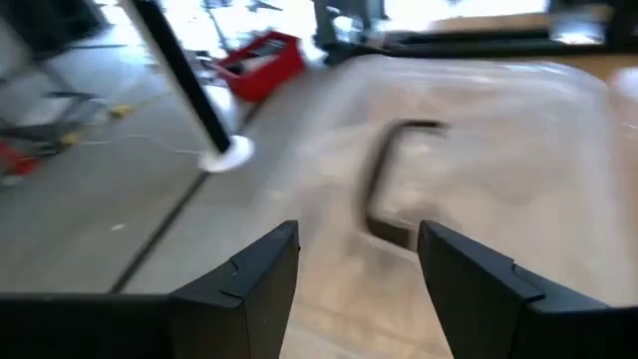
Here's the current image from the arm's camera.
Q1. Does the surface at (x=589, y=38) sit beyond the 40 inches mark from the camera? (Y/N)
A1. N

Q2. How far back from the lens is the surface at (x=15, y=77)? Reply in plain English.
A2. The depth is 111.3 inches.

Q3. Taking depth into account, what's the distance between the surface at (x=258, y=338) and the surface at (x=1, y=129)? Reply in plain English.
A3. I get 125.5 inches.

Q4. How distant is the surface at (x=503, y=281) from the surface at (x=589, y=38)? Reply in plain English.
A4. Just about 24.8 inches.

Q5. Determine whether the surface at (x=503, y=281) is located at a distance greater than 1 inch from the camera. (Y/N)
A5. Y

Q6. does the surface at (x=1, y=87) exceed 70 inches in distance from the camera
(Y/N)
A6. Y

